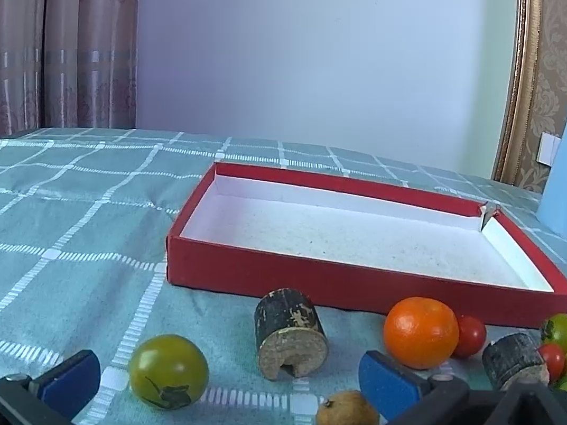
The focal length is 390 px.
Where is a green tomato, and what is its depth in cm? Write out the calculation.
Location: (169, 379)
Edge pixels: (128, 372), (208, 372)
Apparent size = 208 - 128 = 80 px
Actual size: about 3.3 cm
Depth = focal length * actual size / apparent size = 390 * 3.3 / 80 = 16.1 cm
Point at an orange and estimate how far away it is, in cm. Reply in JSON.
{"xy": [420, 332], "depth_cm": 18.5}
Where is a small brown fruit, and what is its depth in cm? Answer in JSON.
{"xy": [347, 419], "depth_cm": 14.0}
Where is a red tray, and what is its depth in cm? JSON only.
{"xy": [347, 278], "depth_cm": 22.3}
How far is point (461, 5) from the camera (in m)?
0.816
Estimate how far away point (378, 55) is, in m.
0.985
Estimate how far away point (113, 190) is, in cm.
38.6
